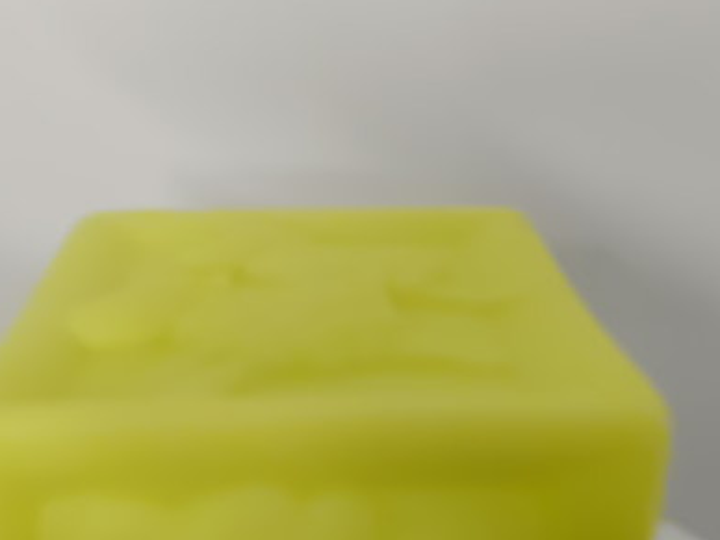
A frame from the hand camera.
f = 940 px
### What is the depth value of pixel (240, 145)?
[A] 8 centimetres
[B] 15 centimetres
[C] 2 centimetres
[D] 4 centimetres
[B]

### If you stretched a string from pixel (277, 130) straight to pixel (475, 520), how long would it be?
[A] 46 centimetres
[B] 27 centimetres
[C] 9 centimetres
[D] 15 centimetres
[C]

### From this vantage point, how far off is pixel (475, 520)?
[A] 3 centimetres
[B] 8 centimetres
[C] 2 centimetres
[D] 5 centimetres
[B]

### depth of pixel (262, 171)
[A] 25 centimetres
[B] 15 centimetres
[B]

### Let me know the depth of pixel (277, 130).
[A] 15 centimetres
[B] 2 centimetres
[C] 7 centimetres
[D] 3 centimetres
[A]

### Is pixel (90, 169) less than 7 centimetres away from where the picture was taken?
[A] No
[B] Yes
[A]

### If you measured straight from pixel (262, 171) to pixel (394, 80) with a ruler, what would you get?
3 centimetres

